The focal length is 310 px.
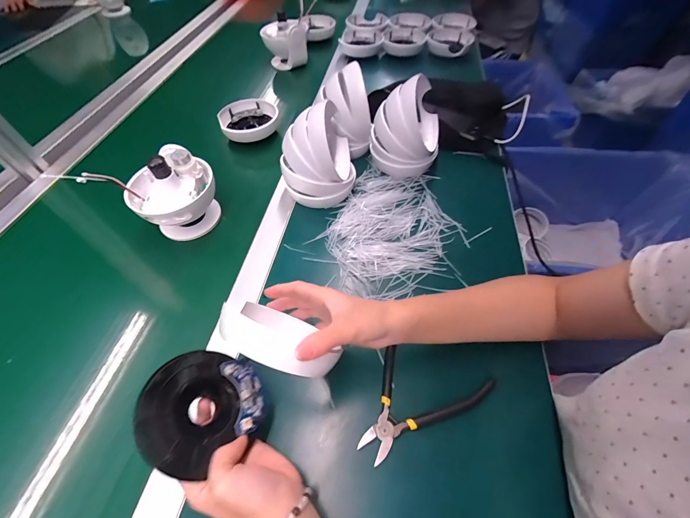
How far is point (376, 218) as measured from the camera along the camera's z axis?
0.481m

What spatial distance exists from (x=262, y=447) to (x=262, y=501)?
52 mm

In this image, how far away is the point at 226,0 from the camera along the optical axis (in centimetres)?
120.2

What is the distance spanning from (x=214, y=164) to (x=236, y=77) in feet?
1.007

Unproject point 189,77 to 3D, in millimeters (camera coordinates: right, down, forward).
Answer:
(-526, -613, 1028)

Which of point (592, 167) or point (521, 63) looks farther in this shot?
point (521, 63)

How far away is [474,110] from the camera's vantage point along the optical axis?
602mm

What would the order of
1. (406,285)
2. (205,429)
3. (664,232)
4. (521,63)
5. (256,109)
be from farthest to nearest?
(521,63) → (664,232) → (256,109) → (406,285) → (205,429)

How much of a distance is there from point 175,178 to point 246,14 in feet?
3.493

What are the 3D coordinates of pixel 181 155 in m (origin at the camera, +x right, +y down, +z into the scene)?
(-0.234, -0.148, 0.436)

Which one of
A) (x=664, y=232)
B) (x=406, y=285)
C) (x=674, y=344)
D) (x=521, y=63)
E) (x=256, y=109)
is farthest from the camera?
(x=521, y=63)

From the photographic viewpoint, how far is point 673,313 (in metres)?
0.216

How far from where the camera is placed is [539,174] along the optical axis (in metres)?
0.880

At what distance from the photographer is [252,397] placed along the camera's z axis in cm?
29.0

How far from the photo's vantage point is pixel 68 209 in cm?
65.0

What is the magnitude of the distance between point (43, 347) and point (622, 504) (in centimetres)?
84.3

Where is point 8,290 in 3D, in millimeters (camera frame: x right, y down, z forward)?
(-627, 59, 569)

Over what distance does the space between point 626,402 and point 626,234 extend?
101.0 centimetres

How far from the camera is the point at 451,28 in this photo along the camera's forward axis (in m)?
0.850

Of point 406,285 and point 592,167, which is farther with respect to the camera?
point 592,167

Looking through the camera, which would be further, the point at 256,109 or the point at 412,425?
the point at 256,109

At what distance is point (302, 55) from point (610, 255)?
1.101 meters

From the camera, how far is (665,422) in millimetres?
185
